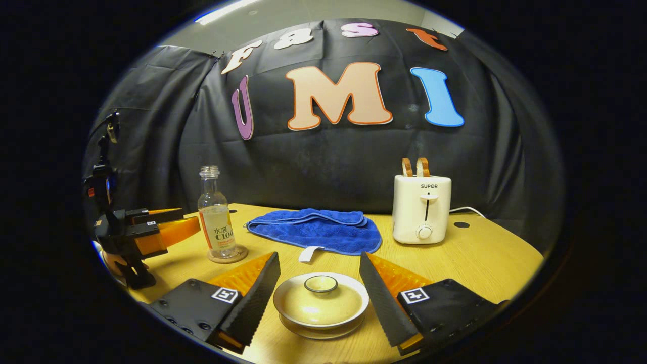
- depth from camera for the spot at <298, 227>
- 46 cm or so.
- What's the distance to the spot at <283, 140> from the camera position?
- Roughly 64 cm.
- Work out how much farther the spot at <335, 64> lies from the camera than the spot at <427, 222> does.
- Around 21 cm deeper.
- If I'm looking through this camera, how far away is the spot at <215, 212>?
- Maybe 25 cm.
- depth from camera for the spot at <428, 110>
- The camera is 47 cm from the spot at <428, 110>.
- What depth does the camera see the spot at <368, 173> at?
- Around 59 cm.
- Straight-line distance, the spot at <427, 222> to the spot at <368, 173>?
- The distance is about 32 cm.
